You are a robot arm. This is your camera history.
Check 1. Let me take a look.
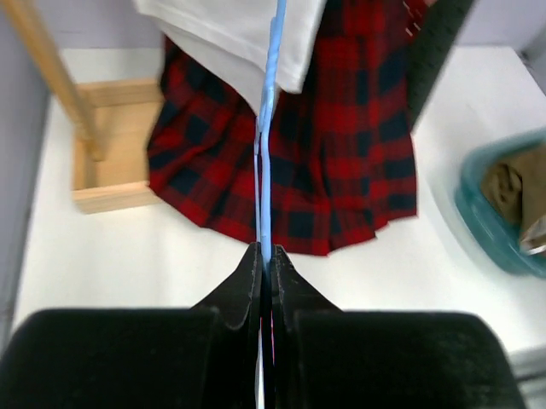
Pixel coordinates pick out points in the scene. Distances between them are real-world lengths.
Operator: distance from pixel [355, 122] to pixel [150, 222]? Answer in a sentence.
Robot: From pixel [355, 122] to pixel [150, 222] it is 13.7 inches.
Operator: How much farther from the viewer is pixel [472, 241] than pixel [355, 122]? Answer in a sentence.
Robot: Measured from the camera, pixel [472, 241] sits behind pixel [355, 122] by 7.3 inches.
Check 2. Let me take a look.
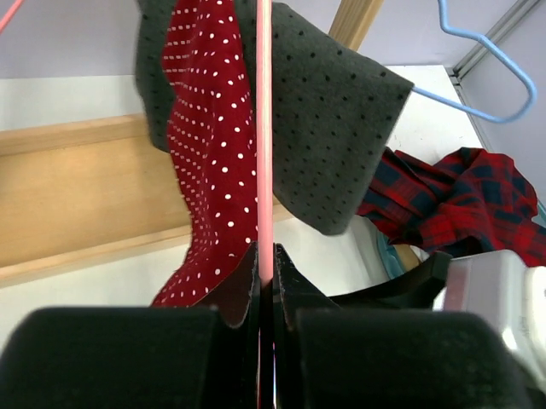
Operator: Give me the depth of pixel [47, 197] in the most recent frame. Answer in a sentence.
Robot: The distance from the camera to pixel [47, 197] in the most recent frame is 21.4 inches.
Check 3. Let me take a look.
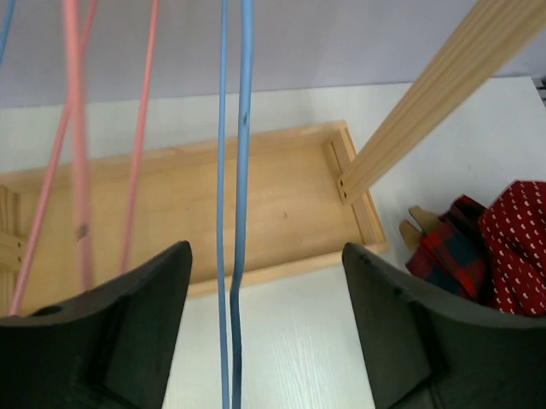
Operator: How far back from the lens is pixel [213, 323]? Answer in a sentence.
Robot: Pixel [213, 323] has a depth from the camera of 19.7 inches.
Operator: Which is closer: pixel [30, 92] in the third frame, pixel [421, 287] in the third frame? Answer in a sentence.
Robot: The nearer to the camera, of pixel [30, 92] in the third frame and pixel [421, 287] in the third frame, is pixel [421, 287] in the third frame.
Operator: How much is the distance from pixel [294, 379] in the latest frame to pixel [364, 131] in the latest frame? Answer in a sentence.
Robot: The actual distance between pixel [294, 379] in the latest frame and pixel [364, 131] in the latest frame is close to 17.9 inches.
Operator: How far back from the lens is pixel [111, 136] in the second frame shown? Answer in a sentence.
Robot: The camera sees pixel [111, 136] in the second frame shown at a depth of 23.3 inches.
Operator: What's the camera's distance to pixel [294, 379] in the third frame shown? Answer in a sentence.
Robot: The photo places pixel [294, 379] in the third frame shown at a depth of 19.0 inches.
